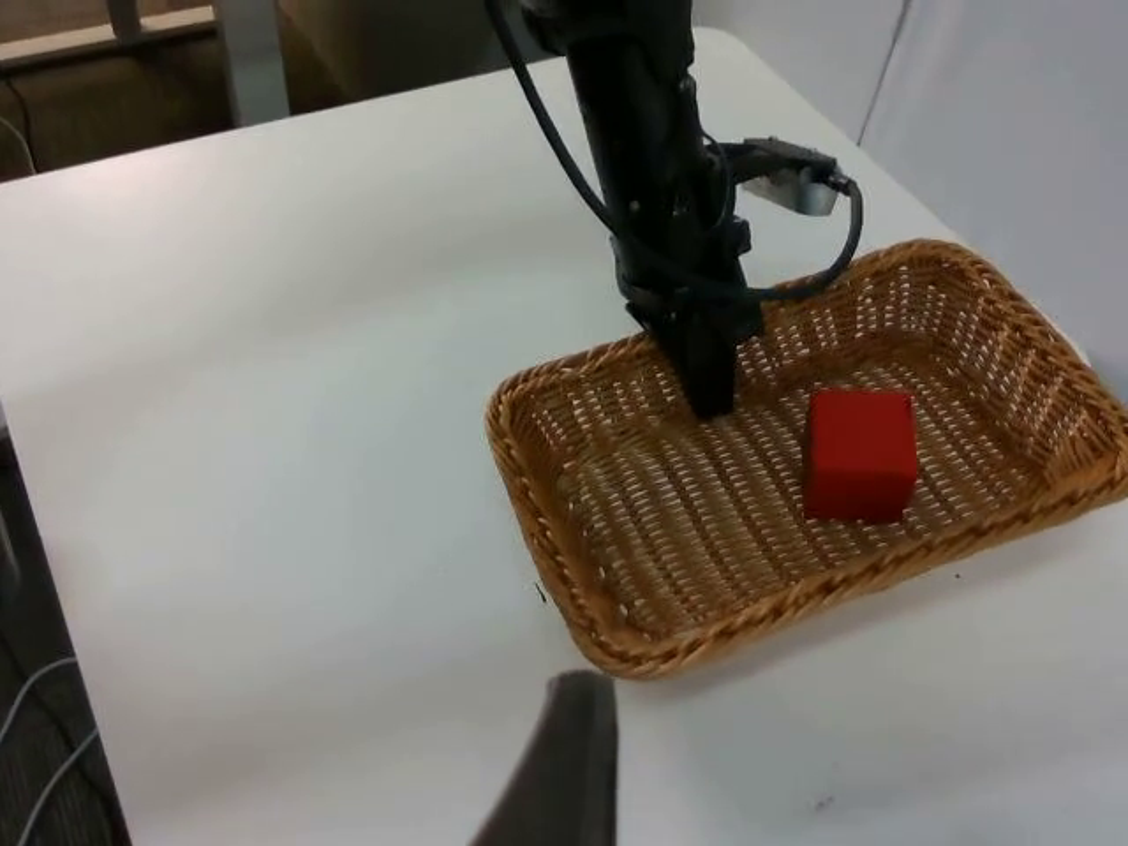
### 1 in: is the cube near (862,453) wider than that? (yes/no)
yes

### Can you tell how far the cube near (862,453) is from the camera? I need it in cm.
59.2 cm

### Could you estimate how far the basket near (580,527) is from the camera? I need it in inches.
24.6 in

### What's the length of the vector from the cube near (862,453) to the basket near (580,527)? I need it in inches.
6.4 in

